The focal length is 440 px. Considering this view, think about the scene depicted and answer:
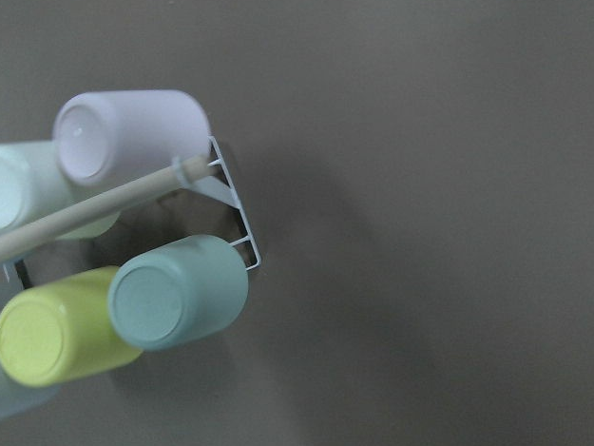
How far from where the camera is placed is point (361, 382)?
404mm

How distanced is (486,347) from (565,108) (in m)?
0.230

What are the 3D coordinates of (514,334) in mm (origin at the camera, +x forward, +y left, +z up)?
(396, -196, -100)

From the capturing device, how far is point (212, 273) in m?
0.297

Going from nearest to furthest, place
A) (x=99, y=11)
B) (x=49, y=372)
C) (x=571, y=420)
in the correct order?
(x=49, y=372)
(x=571, y=420)
(x=99, y=11)

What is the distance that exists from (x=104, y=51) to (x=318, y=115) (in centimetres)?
22.6

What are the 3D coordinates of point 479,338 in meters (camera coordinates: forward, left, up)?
(0.399, -0.165, -0.104)

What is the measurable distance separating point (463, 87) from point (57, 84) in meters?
0.398

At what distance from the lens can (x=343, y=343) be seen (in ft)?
1.339

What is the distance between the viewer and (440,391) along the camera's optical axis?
0.398 metres

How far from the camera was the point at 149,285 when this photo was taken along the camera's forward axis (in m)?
0.266

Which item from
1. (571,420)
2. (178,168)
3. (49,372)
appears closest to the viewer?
(178,168)

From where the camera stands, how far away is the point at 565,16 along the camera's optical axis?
0.410m

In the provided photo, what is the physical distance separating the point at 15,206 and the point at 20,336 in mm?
81

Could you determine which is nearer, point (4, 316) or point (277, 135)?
point (4, 316)

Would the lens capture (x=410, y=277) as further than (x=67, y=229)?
Yes

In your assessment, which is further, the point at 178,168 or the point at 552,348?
the point at 552,348

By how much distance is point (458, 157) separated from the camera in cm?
41.0

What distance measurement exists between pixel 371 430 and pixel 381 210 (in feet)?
0.659

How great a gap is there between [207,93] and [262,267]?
178 millimetres

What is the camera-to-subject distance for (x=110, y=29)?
1.458 ft

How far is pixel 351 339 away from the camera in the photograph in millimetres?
408

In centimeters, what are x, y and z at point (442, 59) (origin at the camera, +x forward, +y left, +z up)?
(41.6, -13.7, 15.4)
